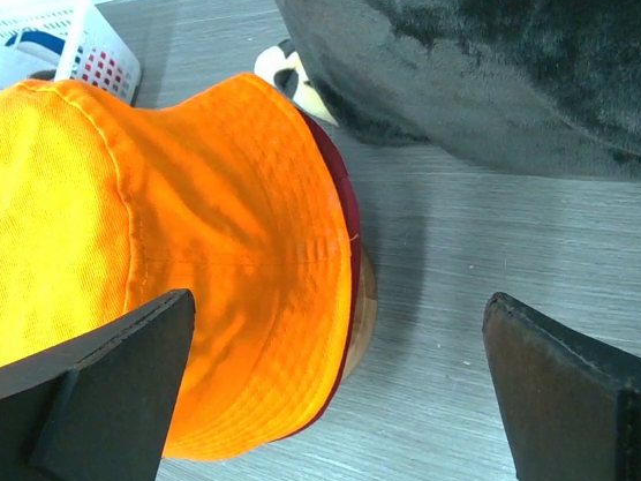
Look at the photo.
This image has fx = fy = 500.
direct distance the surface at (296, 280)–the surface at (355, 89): 15 cm
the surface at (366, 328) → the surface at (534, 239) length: 13 cm
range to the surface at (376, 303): 36 cm
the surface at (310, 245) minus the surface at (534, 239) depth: -7 cm
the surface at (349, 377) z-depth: 36 cm
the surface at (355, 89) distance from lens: 33 cm
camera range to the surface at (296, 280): 25 cm
